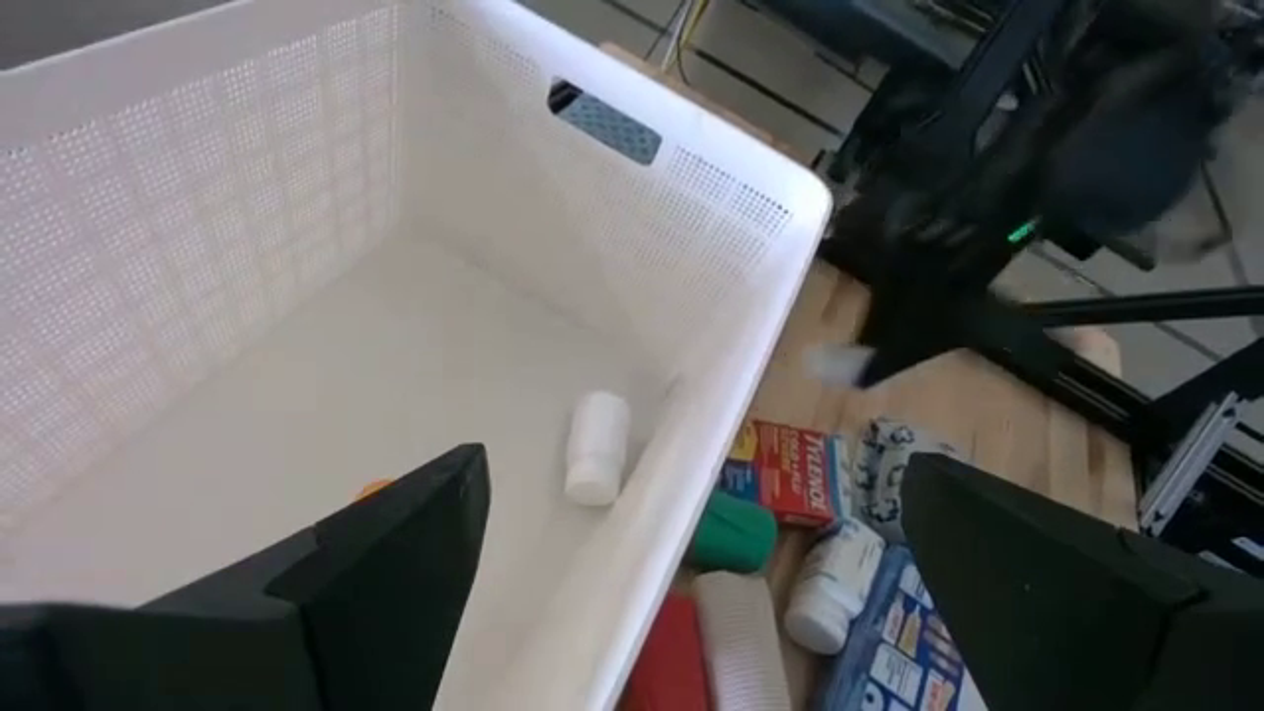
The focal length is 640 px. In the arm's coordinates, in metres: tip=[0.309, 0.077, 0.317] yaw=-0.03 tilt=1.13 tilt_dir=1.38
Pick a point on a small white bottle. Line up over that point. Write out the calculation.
Small white bottle: pixel (599, 445)
Going straight down, the gripper lands: below the image
Gap right in the image ≈ 0.050 m
Gap up in the image ≈ 0.200 m
Image right, in the arm's axes = (cos(yaw), sin(yaw)) = (cos(-0.03), sin(-0.03)) = (1.000, -0.030)
Image up, in the arm's axes = (-sin(yaw), cos(yaw)) = (0.030, 1.000)
Move = gap right × image right + gap up × image up = 0.050 × (1.000, -0.030) + 0.200 × (0.030, 1.000) = (0.056, 0.199) m
Target = tip + move = (0.309, 0.077) + (0.056, 0.199) = (0.365, 0.276) m
Distance to move = √(0.056² + 0.199²) = 0.207 m
Lined up to begin with (within 0.02 m)? 0.207 ≥ 0.02, so no
